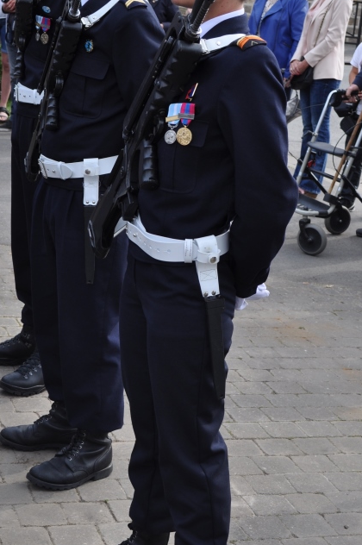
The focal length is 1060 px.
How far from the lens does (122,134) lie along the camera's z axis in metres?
3.77

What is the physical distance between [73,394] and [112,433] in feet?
2.31

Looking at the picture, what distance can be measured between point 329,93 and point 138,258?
21.5 feet

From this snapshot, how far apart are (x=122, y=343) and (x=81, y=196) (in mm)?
925

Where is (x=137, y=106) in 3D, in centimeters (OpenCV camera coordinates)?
(-14, -52, 328)

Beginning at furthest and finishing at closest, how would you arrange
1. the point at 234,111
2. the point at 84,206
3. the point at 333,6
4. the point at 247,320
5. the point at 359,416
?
1. the point at 333,6
2. the point at 247,320
3. the point at 359,416
4. the point at 84,206
5. the point at 234,111

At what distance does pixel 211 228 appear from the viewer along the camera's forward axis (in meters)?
3.10

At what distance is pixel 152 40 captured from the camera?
391cm

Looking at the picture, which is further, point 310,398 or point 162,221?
point 310,398

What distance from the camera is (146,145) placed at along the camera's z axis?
313 cm

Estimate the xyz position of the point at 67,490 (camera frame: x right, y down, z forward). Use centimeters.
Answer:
(-45, 87, 422)

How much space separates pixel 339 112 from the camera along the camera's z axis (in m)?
8.99

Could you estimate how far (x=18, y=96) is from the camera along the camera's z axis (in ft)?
15.8

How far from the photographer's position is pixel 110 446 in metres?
4.37

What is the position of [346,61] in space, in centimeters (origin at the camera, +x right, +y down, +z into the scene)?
(340, -432, 2182)

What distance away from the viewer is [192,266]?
10.2ft

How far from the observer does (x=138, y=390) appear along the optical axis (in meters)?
3.36

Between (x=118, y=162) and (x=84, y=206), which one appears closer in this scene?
(x=118, y=162)

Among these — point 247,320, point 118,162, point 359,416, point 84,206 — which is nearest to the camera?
point 118,162

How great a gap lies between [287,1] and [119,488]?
22.1ft

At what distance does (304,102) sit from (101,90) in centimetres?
619

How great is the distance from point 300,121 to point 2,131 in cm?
469

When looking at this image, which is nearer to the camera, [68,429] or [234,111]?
[234,111]
